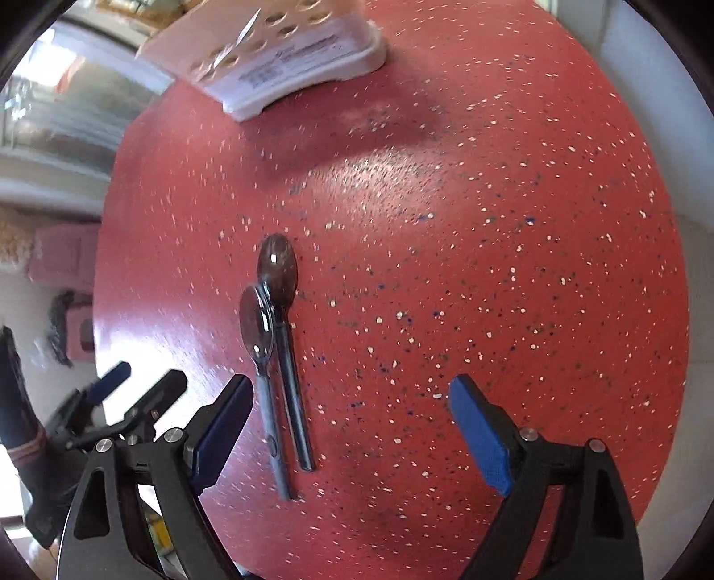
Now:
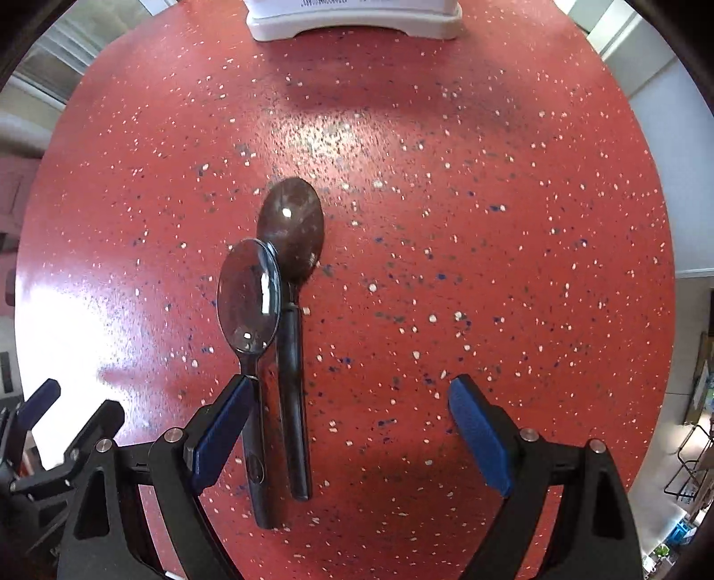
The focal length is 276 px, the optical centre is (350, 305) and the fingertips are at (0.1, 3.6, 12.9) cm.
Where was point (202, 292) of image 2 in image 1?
[231, 322]
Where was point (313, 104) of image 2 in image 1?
[280, 173]
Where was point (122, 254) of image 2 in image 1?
[178, 302]
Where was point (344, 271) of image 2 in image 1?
[313, 294]
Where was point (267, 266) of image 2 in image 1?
[262, 300]
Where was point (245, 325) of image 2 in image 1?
[255, 341]
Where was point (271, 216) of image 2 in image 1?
[264, 262]
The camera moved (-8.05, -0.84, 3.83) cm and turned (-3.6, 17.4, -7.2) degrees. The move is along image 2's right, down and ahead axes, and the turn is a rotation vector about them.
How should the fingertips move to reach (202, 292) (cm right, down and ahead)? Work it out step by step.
Match in image 1: (231, 322)
Lens distortion: noticeable, but triangulation still works here
Without the rotation = (231, 322) rotated by (3.6, -17.4, 7.2) degrees = (112, 282)
Disparity in x = 112 - 202 = -90 px
Pixels from centre = 112 - 350 = -238 px
Depth = (focal length · move right - pixels from centre · move ahead) / disparity = (276 · (-8.05) - (-238) · 3.83) / (-90) = (-2221.8 - (-911.54)) / (-90) = -1310.26 / (-90) = 14.6 cm
Right of the camera ≈ -8.7 cm
Down from the camera ≈ -0.7 cm
From the fingertips = (right, down, depth) - fingertips = (-8.7, -0.7, 14.6) - (0.1, 3.6, 12.9) = (-8.8, -4.3, 1.7) cm
Between the fingers? no
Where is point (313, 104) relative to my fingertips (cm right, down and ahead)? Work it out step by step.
Match in image 1: (280, 173)
Lens distortion: noticeable, but triangulation still works here
Without the rotation = (280, 173) rotated by (3.6, -17.4, 7.2) degrees = (198, 117)
Disparity in x = 198 - 313 = -115 px
Pixels from centre = 198 - 350 = -152 px
Depth = (focal length · move right - pixels from centre · move ahead) / disparity = (276 · (-8.05) - (-152) · 3.83) / (-115) = (-2221.8 - (-582.16)) / (-115) = -1639.64 / (-115) = 14.3 cm
Right of the camera ≈ -2.4 cm
Down from the camera ≈ -13.1 cm
From the fingertips = (right, down, depth) - fingertips = (-2.4, -13.1, 14.3) - (0.1, 3.6, 12.9) = (-2.5, -16.7, 1.4) cm
Between the fingers? no
